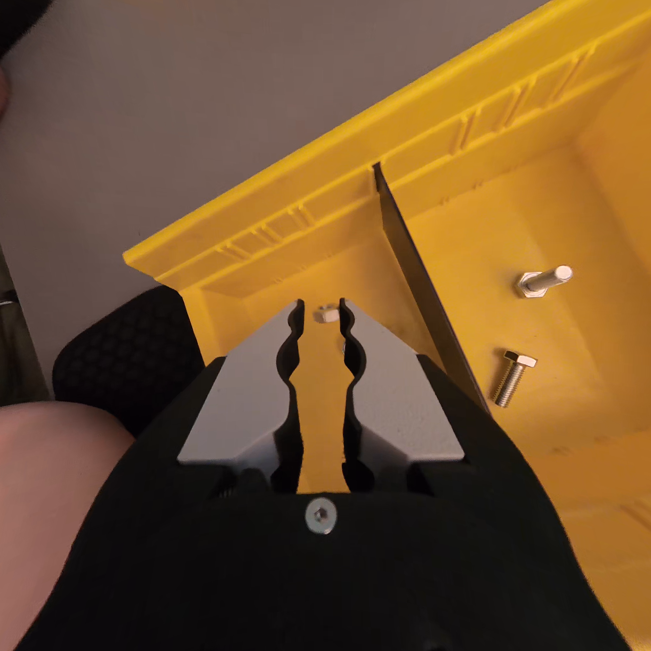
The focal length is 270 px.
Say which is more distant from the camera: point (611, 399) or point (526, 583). point (611, 399)
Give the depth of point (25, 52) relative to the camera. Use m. 0.308
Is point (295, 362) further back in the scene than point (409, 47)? no
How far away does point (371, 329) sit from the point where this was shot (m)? 0.109
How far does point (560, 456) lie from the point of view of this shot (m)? 0.170
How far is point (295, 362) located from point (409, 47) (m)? 0.257
